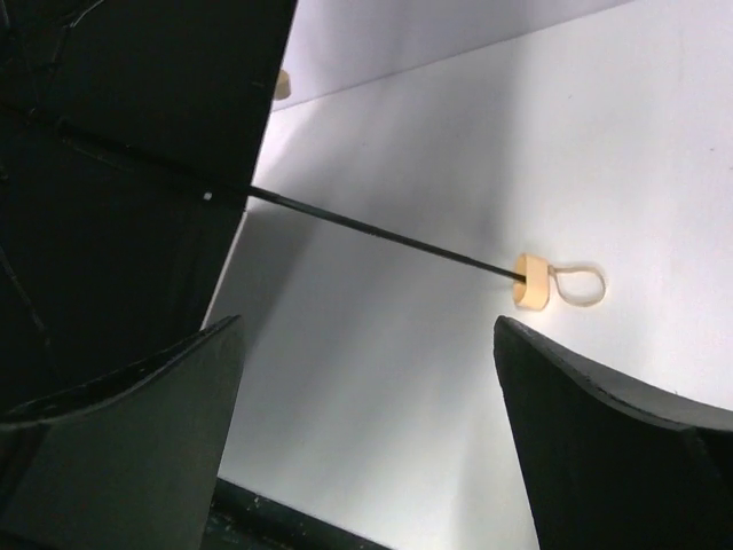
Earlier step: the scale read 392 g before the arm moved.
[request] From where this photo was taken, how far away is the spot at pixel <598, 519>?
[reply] 8.5 cm
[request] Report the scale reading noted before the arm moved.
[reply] 392 g
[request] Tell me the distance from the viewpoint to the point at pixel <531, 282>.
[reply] 42.7 cm
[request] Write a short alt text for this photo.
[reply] A gripper's two dark jaws frame a white surface, where a thin dark rod reaches a small tan piece with a loop.
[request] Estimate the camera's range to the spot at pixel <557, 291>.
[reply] 41.7 cm
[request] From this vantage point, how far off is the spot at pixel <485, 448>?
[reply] 37.7 cm
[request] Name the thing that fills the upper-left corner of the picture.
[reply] A large black panel-like object
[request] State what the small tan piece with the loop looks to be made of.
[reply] It looks like it is made of plastic or a similar smooth material.
